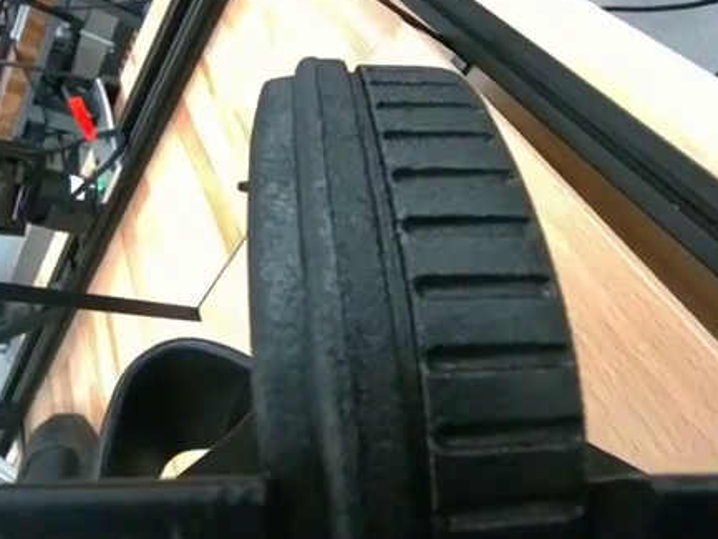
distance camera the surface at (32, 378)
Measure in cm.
69.6 cm

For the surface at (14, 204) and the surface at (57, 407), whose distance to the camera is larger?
The surface at (57, 407)

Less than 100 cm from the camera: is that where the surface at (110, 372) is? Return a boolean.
True

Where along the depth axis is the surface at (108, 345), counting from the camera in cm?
54.1 cm

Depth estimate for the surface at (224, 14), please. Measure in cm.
45.6 cm

